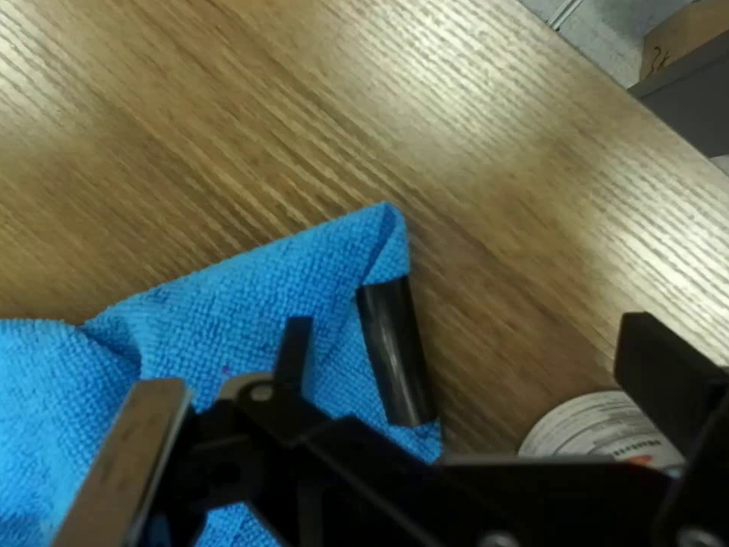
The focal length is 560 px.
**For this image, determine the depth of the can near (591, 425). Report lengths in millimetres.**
170 millimetres

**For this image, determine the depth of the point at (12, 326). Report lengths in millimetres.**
178 millimetres

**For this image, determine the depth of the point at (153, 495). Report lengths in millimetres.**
87 millimetres

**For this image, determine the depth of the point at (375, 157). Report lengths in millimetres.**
181 millimetres

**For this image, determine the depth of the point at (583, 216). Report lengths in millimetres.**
176 millimetres

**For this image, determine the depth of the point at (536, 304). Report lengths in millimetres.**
179 millimetres

